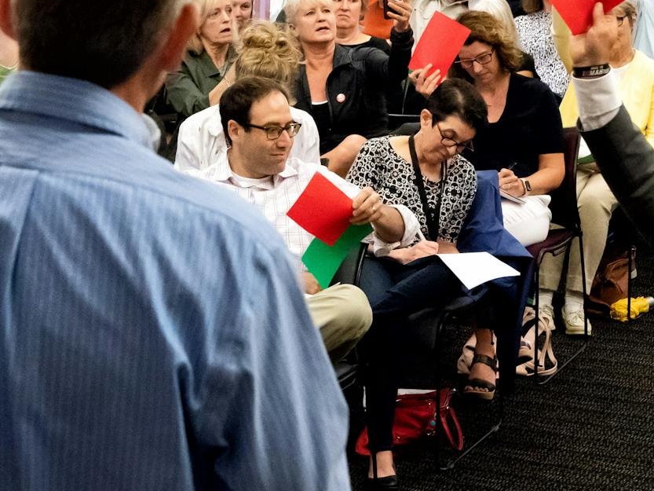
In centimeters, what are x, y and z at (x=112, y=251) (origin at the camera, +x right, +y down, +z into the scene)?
(-16, 0, 93)

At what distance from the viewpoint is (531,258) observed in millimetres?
3910

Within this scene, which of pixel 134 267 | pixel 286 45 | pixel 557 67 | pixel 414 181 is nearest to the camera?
pixel 134 267

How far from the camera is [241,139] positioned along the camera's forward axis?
348 centimetres

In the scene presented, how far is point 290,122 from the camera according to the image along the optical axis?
347 cm

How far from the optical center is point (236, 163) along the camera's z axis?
354cm

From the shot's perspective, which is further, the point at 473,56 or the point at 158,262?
the point at 473,56

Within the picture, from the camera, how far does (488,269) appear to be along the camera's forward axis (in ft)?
11.6

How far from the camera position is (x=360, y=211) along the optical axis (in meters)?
3.24

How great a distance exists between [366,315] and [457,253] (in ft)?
2.25

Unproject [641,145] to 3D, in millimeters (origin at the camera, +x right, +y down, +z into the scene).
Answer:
(561, -178, 2204)

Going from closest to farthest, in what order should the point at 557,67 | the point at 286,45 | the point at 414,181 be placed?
the point at 414,181 → the point at 286,45 → the point at 557,67

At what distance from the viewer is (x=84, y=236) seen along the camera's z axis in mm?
937

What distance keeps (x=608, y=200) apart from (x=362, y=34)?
141 cm

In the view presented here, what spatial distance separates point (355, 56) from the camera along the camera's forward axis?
4.95m

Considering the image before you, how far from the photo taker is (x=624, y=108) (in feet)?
7.00

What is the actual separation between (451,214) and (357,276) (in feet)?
1.63

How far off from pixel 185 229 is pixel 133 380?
120mm

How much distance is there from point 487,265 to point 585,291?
135cm

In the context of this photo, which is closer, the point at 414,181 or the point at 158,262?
the point at 158,262

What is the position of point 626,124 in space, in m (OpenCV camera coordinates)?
(0.53, -0.21, 2.18)

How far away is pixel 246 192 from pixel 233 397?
256cm

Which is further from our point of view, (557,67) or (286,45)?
(557,67)
